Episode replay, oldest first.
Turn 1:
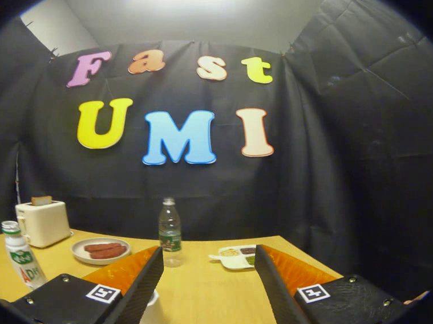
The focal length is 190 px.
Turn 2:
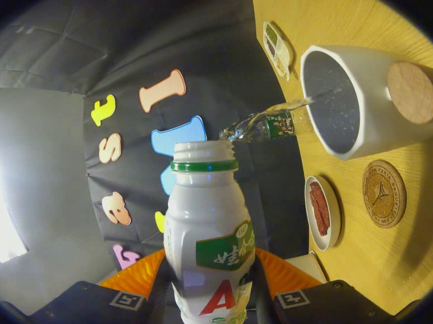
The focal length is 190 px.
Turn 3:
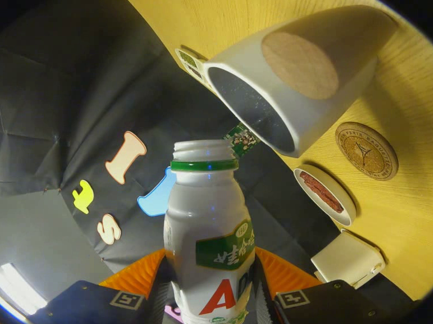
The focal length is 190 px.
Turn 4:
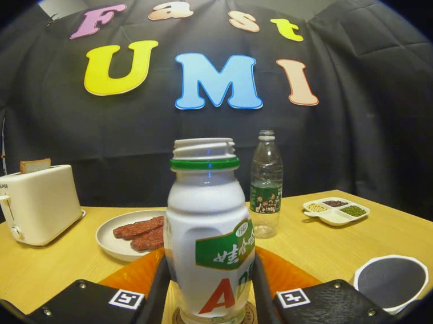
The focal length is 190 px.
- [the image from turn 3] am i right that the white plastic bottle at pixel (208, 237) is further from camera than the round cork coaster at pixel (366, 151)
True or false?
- false
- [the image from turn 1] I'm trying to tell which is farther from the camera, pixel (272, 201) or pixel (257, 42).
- pixel (257, 42)
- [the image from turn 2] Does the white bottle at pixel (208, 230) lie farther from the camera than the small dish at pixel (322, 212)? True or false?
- false
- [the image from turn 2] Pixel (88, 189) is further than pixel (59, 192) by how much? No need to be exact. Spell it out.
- twenty centimetres
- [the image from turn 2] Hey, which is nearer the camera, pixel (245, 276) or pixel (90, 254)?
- pixel (245, 276)
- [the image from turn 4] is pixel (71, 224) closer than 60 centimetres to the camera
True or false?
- true
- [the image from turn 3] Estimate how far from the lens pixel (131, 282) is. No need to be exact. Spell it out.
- seven centimetres
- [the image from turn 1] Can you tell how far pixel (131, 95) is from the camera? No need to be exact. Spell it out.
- eighty-seven centimetres
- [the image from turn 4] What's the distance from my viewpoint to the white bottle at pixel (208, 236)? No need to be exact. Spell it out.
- nine centimetres
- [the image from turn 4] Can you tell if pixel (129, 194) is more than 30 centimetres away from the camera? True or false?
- true
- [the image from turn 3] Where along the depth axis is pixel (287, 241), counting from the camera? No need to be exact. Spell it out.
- sixty-four centimetres
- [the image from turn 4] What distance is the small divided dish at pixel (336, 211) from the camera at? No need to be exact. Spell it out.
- thirty-six centimetres
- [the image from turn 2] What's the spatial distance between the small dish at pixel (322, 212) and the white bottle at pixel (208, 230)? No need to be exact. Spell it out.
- thirty-two centimetres
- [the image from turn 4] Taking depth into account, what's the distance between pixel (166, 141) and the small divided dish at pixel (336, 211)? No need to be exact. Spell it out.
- fifty-five centimetres
